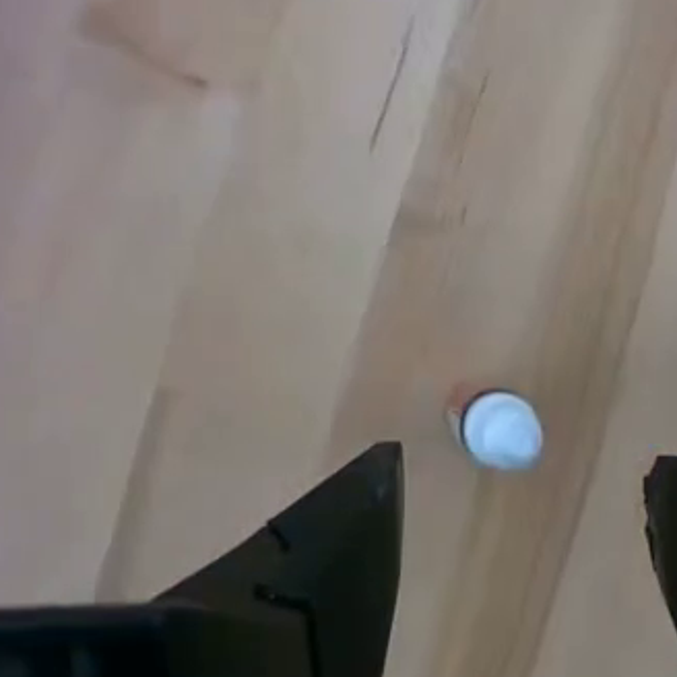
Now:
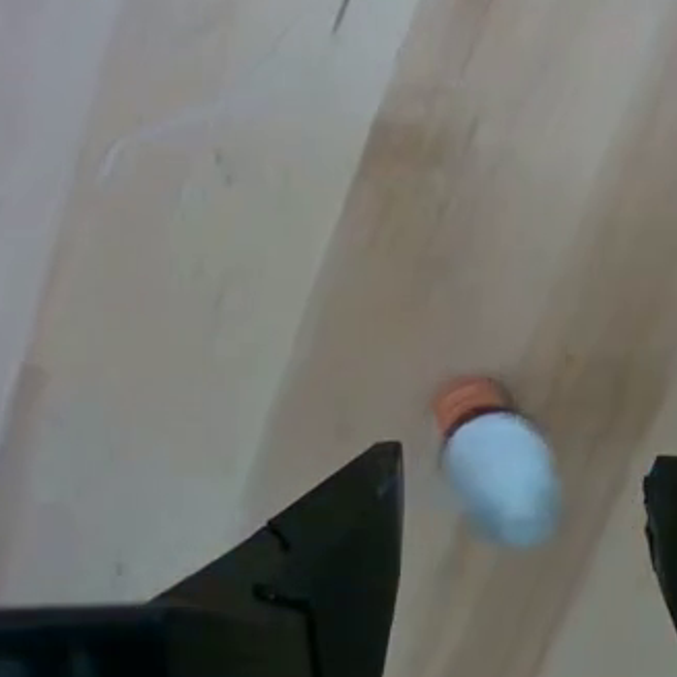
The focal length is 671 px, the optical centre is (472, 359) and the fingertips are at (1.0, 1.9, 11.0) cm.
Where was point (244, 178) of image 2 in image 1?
[312, 253]
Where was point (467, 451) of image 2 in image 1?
[479, 422]
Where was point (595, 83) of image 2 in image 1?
[545, 171]
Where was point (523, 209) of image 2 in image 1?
[504, 259]
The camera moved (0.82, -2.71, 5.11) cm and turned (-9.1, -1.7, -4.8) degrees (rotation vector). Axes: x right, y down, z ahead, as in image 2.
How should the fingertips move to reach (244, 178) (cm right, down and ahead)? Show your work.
In image 1: (312, 253)
Lens distortion: small
Without the rotation = (312, 253) rotated by (9.1, 1.7, 4.8) degrees = (341, 128)
Disparity in x = 341 − 244 = 97 px
Pixels from centre = 341 − 472 = -131 px
Depth = (focal length × move right − pixels from centre × move ahead) / disparity = (671 × 0.82 − (-131) × 5.11) / 97 = (550.22 − (-669.41)) / 97 = 1219.63 / 97 = 12.6 cm
Right of the camera = (x − centre x) × depth / focal length = (244 − 472) × 12.6 / 671 = -4.3 cm
Down from the camera = (y − centre y) × depth / focal length = (178 − 359) × 12.6 / 671 = -3.4 cm
From the fingertips = (right, down, depth) − fingertips = (-4.3, -3.4, 12.6) − (1.0, 1.9, 11.0) = (-5.3, -5.3, 1.6) cm
Between the fingers? no
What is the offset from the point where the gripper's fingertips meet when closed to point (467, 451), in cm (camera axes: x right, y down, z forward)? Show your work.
In image 1: (479, 422)
Lens distortion: small
Without the rotation = (479, 422) rotated by (9.1, 1.7, 4.8) degrees = (498, 317)
Disparity in y = 317 − 451 = -134 px
Pixels from centre = 317 − 359 = -42 px
Depth = (focal length × move down − pixels from centre × move ahead) / disparity = (671 × (-2.71) − (-42) × 5.11) / (-134) = (-1818.41 − (-214.62)) / (-134) = -1603.79 / (-134) = 12.0 cm
Right of the camera = (x − centre x) × depth / focal length = (467 − 472) × 12.0 / 671 = -0.1 cm
Down from the camera = (y − centre y) × depth / focal length = (451 − 359) × 12.0 / 671 = 1.6 cm
From the fingertips = (right, down, depth) − fingertips = (-0.1, 1.6, 12.0) − (1.0, 1.9, 11.0) = (-1.1, -0.3, 1.0) cm
Between the fingers? maybe
